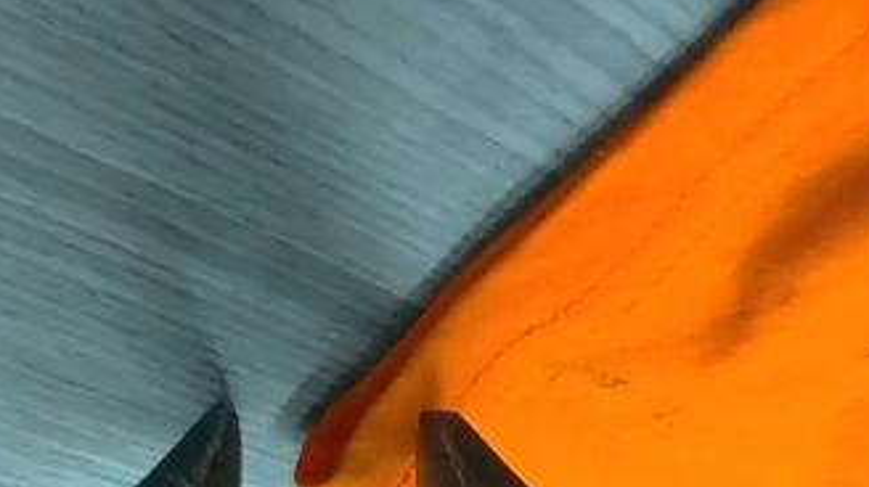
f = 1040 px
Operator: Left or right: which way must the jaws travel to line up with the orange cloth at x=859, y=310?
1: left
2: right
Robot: 2
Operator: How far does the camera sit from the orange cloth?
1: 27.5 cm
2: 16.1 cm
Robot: 2
